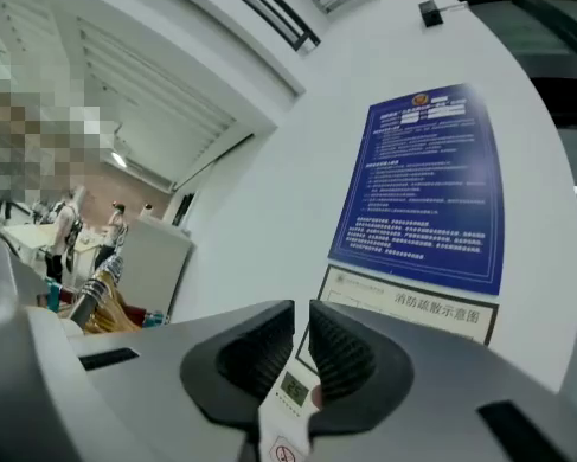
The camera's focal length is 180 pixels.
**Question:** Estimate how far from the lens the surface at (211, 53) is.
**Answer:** around 24.2 inches

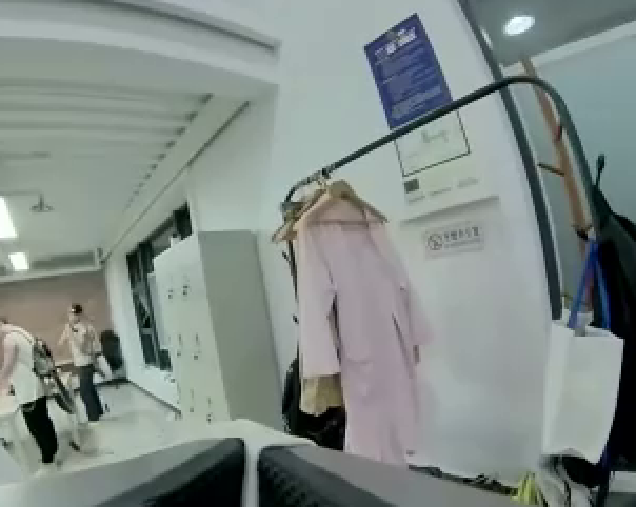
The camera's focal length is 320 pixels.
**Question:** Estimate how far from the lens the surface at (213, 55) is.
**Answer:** around 61.4 inches

